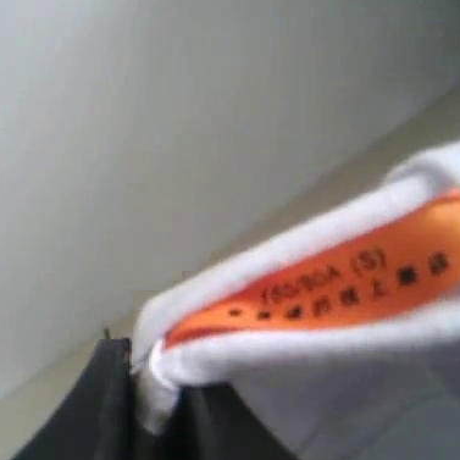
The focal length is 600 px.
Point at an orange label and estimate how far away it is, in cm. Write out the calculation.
Location: (336, 282)
Endpoints: (315, 255), (348, 327)
Size in pixels = √((348 - 315)² + (327 - 255)²) = 79 px
Actual size ≈ 1.3 cm
Depth = focal length × actual size / size in pixels = 600 × 1.3 / 79 = 9.9 cm
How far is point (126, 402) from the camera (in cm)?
9.2
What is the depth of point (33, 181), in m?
0.602
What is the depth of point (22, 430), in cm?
75.5
